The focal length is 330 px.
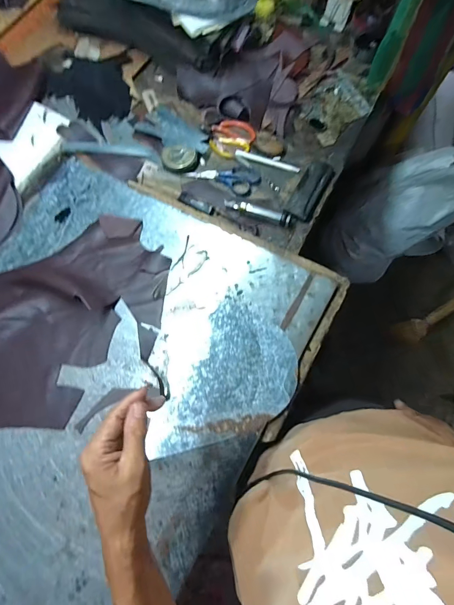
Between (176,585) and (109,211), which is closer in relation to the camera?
(176,585)

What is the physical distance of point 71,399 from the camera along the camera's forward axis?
55.5cm

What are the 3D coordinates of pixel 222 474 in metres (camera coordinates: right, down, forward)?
(-0.006, 0.266, 0.509)

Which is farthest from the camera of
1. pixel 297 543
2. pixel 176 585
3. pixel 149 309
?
pixel 149 309

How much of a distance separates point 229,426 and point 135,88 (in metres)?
0.804

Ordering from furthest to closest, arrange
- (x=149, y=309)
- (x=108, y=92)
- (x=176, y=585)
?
1. (x=108, y=92)
2. (x=149, y=309)
3. (x=176, y=585)

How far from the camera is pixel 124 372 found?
0.571 m

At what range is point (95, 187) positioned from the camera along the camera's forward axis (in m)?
0.697

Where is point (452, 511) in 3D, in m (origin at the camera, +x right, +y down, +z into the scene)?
(0.162, 0.150, 0.237)

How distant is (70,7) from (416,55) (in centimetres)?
85.7

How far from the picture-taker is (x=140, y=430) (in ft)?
1.060

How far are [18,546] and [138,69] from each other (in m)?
1.001

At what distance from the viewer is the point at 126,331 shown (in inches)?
23.28

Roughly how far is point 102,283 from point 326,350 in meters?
1.067

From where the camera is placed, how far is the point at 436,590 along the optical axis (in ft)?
0.628

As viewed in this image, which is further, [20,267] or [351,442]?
[20,267]

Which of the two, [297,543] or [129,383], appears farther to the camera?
[129,383]

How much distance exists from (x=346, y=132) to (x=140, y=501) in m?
0.831

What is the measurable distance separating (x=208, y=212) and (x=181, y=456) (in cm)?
46.1

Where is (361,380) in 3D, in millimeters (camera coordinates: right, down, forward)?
(570, 328, 1397)

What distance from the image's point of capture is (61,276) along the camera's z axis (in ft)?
2.037

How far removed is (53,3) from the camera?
840mm

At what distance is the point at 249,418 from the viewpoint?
20.97 inches
